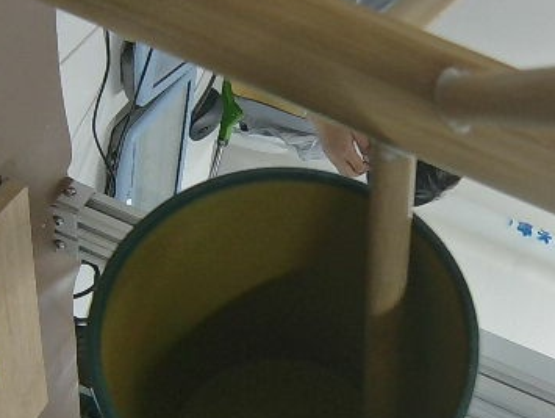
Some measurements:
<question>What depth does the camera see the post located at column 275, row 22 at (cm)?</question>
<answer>Its depth is about 15.5 centimetres.</answer>
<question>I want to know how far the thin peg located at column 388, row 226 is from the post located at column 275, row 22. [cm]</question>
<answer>roughly 5.0 centimetres</answer>
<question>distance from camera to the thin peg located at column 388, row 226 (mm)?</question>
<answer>Maybe 162 millimetres.</answer>
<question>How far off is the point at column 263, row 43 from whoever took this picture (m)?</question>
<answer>Roughly 0.156 metres from the viewpoint.</answer>
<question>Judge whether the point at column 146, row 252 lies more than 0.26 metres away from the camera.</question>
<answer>No</answer>
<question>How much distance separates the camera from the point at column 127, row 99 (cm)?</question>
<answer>Close to 97.1 centimetres.</answer>
